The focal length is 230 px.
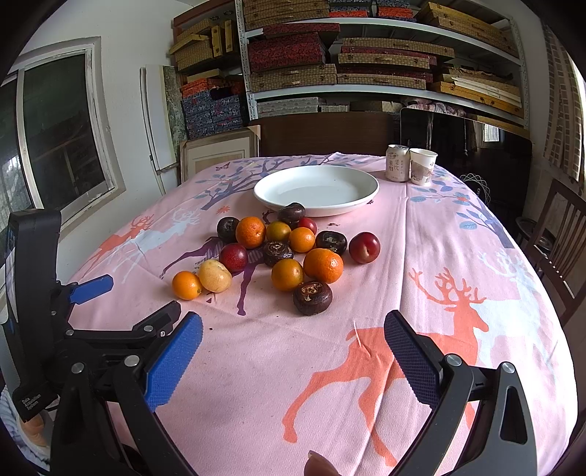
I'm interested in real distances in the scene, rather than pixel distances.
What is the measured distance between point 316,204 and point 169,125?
5.113 feet

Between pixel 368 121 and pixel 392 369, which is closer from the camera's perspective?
pixel 392 369

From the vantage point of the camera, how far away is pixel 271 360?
184 mm

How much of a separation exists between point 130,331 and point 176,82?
1.92 metres

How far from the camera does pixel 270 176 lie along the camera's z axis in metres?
0.51

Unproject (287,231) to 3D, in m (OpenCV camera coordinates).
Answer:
(-0.010, -0.025, 0.320)

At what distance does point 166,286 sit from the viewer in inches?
11.08

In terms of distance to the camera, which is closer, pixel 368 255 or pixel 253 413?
pixel 253 413

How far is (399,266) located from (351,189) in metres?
0.26

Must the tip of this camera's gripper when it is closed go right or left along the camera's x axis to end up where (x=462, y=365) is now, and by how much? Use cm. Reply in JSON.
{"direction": "right", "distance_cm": 6.1}

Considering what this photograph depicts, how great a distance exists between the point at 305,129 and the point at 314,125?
64 millimetres

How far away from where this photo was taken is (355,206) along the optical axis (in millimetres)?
361

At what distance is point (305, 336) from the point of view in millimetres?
203

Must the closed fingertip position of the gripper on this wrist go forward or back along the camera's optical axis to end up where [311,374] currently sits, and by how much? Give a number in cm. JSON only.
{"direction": "forward", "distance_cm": 3.9}

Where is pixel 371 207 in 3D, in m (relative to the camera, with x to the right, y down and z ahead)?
(0.148, -0.081, 0.413)

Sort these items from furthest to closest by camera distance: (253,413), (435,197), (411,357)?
1. (435,197)
2. (253,413)
3. (411,357)

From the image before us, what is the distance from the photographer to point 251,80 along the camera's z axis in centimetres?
110.7

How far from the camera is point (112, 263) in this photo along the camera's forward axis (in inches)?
13.14

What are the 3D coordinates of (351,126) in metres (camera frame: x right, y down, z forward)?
(0.330, -0.716, 1.143)

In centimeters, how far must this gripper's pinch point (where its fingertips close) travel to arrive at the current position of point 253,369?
9.1

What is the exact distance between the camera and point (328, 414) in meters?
0.14

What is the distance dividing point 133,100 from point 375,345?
173.4 centimetres

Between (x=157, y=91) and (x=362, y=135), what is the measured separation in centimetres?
144.4

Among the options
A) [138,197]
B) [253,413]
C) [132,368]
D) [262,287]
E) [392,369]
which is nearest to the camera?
[132,368]

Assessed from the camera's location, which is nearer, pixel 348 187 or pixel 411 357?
pixel 411 357

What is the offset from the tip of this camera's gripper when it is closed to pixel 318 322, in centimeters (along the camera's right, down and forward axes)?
(2.3, 3.6, 8.8)

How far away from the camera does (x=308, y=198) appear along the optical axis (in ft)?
1.49
